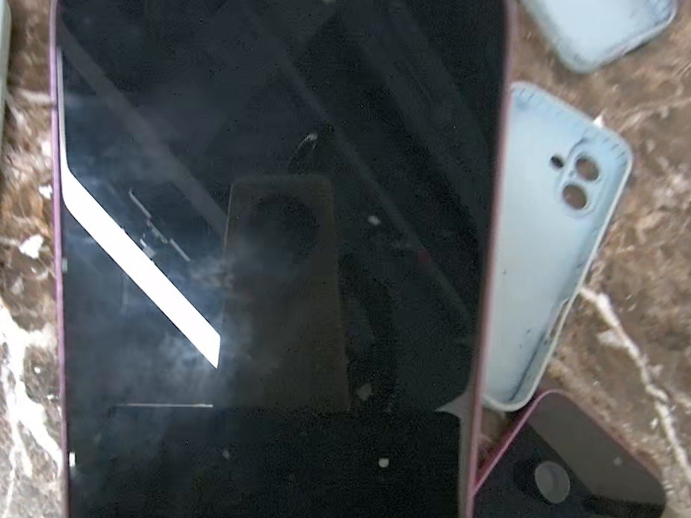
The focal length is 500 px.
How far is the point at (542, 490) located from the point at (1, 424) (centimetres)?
Somewhere around 23.3 cm.
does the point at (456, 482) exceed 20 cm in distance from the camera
No
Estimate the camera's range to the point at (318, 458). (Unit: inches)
Around 3.3 in.
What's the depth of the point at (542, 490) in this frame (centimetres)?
Its depth is about 22.7 cm.
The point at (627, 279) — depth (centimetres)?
Approximately 28.2 cm.
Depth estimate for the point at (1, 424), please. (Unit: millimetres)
Its depth is about 182 mm.
